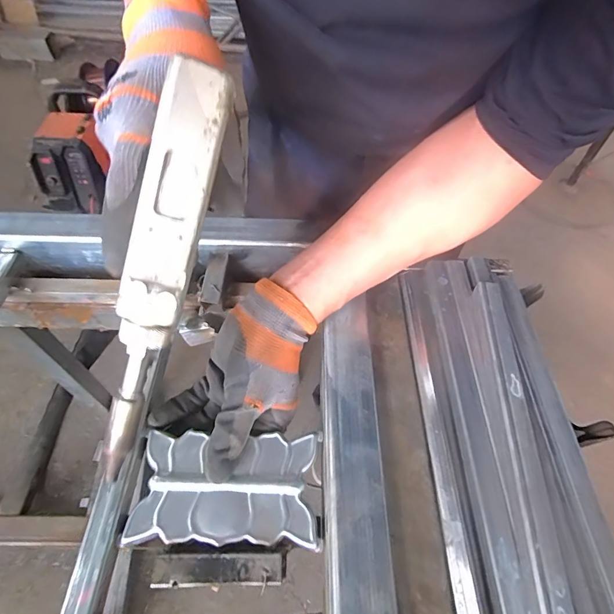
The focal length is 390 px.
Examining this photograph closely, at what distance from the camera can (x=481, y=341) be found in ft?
1.17

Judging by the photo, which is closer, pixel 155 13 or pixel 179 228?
pixel 179 228

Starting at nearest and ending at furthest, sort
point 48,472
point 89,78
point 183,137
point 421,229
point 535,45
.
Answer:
point 183,137, point 535,45, point 421,229, point 48,472, point 89,78

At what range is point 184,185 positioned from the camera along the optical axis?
198 mm

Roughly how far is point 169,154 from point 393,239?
183 mm

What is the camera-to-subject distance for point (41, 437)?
2.759 feet

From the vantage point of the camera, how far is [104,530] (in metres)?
0.27

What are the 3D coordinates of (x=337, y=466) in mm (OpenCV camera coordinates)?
(22, 113, 276)

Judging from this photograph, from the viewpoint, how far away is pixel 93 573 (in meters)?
0.25

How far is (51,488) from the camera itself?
1.04 metres

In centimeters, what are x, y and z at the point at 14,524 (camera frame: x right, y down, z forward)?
(-22.0, 16.3, 29.3)

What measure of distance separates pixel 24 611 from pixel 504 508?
1.17 meters

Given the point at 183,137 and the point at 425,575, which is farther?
the point at 425,575

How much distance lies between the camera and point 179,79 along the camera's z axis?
0.612ft

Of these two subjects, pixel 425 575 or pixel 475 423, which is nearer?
pixel 425 575

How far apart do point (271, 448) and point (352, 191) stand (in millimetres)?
337

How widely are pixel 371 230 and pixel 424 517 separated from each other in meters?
0.22

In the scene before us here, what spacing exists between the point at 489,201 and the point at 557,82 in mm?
87

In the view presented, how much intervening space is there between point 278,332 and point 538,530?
222 mm

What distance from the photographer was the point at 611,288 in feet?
5.95

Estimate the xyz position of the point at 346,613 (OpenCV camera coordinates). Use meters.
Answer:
(0.023, 0.180, 0.229)

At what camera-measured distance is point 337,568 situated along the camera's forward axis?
0.24m

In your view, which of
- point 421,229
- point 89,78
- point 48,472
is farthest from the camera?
point 89,78
